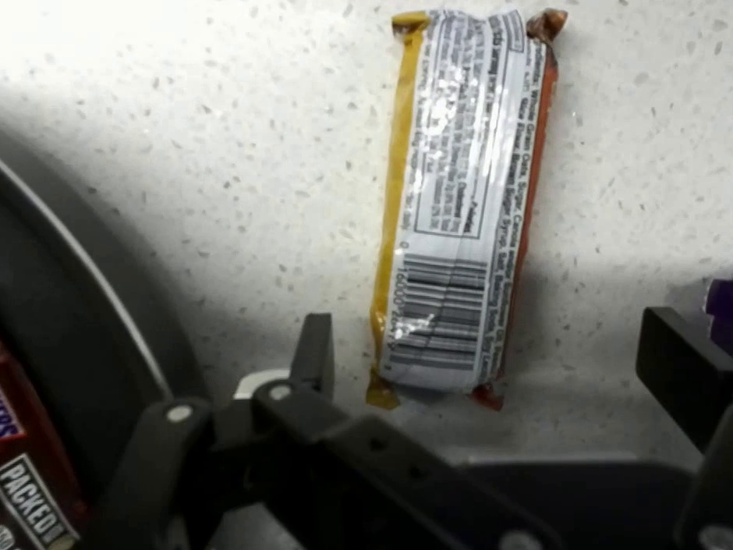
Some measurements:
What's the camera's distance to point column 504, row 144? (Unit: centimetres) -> ~14.9 centimetres
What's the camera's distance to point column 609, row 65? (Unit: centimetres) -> ~17.1 centimetres
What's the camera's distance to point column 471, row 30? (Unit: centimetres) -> ~15.1 centimetres
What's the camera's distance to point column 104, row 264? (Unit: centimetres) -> ~12.8 centimetres
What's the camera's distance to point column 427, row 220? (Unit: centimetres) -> ~15.5 centimetres
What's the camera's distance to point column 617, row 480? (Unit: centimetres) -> ~8.7 centimetres
